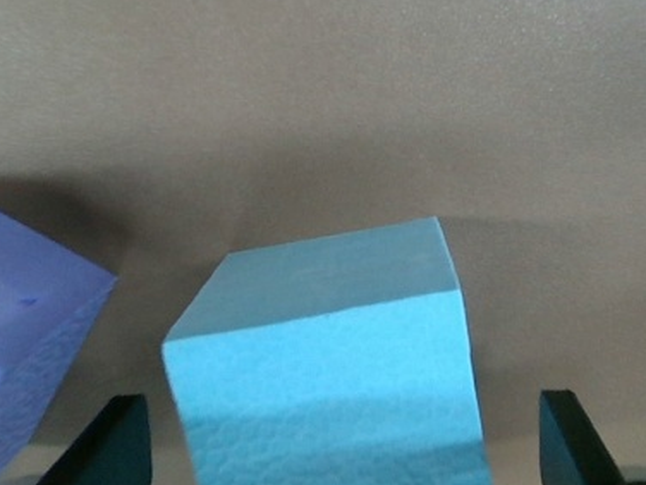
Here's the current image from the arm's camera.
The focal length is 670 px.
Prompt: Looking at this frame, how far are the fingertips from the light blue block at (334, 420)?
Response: 1.4 in

